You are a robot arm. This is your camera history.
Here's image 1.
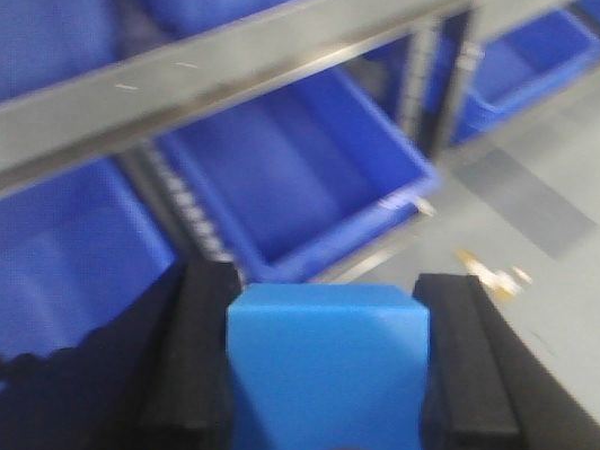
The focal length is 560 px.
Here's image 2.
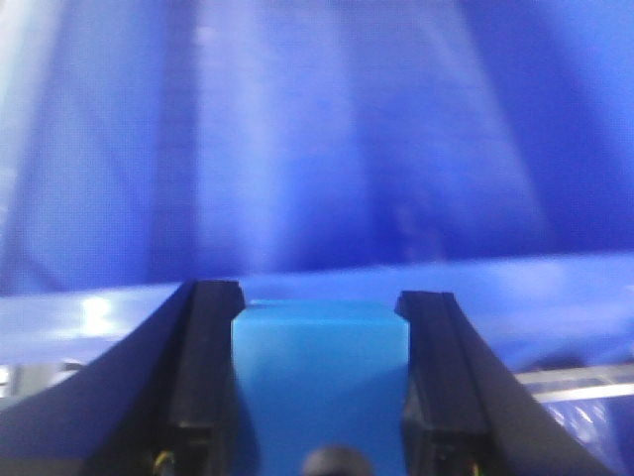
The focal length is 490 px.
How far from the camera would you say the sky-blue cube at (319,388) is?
3.6 inches
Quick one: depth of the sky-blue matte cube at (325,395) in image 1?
3.9 inches
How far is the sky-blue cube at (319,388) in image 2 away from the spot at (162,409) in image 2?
1.1 inches
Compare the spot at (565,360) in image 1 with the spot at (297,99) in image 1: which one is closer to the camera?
the spot at (297,99) in image 1
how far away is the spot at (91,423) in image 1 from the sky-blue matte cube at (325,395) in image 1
1.6 inches
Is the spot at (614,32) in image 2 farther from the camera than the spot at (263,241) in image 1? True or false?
false
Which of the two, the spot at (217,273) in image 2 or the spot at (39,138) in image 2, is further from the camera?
the spot at (217,273) in image 2
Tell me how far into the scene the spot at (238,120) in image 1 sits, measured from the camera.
41.2 inches
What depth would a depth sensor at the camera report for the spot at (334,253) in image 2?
14.3 inches
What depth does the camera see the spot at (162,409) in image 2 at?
3.2 inches
